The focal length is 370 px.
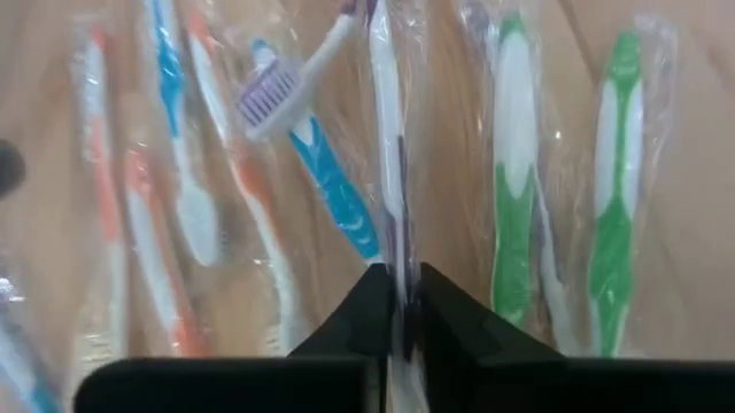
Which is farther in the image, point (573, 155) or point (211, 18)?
point (211, 18)

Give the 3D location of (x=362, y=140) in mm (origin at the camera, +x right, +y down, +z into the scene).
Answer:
(-3, -28, 151)

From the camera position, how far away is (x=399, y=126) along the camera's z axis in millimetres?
151

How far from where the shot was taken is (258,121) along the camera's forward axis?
0.525ft

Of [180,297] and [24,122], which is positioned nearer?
[180,297]

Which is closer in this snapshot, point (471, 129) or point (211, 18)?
point (471, 129)

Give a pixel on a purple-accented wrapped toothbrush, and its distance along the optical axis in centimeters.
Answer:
(388, 126), 15.1 centimeters

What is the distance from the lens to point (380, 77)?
0.519ft

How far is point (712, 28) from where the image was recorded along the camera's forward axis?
146 millimetres

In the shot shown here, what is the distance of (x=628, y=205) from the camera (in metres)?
0.131

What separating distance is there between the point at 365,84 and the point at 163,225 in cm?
10.4

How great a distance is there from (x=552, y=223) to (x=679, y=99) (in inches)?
2.79

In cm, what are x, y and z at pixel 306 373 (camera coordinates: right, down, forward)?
(-0.6, 1.5, 3.4)

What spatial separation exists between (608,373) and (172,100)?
190 millimetres

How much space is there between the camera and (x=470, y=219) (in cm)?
13.7

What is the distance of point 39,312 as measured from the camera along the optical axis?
153mm

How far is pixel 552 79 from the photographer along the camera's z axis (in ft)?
0.491

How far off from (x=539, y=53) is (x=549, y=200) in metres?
0.065
